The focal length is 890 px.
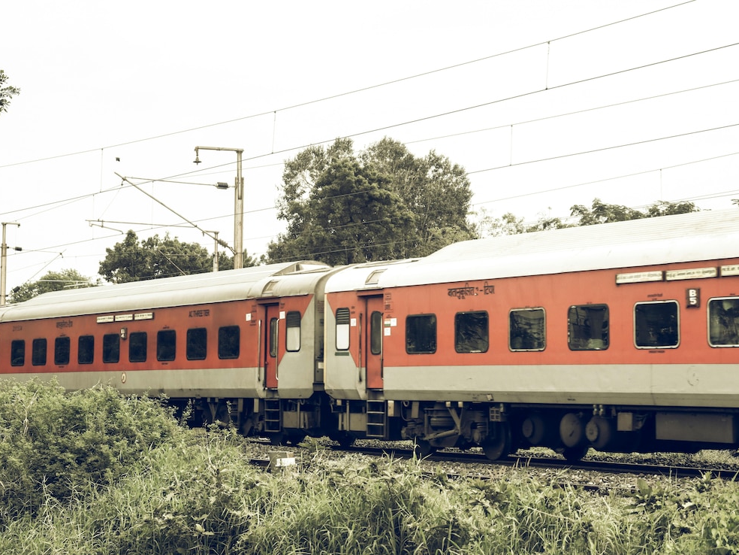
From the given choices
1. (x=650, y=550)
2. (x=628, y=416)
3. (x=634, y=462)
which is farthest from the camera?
(x=634, y=462)

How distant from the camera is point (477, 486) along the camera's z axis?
28.2ft

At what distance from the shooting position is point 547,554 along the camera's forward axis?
7.27m

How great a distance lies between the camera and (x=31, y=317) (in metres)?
26.4

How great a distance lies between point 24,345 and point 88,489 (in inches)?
680

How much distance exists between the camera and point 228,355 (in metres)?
20.2

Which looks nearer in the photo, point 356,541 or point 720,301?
point 356,541

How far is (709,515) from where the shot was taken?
7.14m

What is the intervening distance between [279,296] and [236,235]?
8.67 m

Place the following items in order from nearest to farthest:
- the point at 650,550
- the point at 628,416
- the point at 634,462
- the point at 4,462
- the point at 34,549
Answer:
the point at 650,550, the point at 34,549, the point at 4,462, the point at 628,416, the point at 634,462

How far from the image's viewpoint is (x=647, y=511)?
7868 mm

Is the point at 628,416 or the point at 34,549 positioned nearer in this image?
the point at 34,549

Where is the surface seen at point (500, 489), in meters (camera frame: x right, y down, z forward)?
(1.24, 2.00, 8.46)

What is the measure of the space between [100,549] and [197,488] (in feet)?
3.81

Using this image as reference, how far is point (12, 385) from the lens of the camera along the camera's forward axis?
14.3 m

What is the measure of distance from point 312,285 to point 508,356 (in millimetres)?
5466

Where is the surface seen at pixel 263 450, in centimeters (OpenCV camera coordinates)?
(-215, 348, 1802)

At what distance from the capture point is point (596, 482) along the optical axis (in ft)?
41.6

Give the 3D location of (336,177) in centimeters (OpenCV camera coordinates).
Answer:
(-182, -542, 4864)

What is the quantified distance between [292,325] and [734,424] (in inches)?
369

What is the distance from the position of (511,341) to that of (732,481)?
6585 millimetres

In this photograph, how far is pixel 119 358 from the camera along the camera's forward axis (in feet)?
75.8
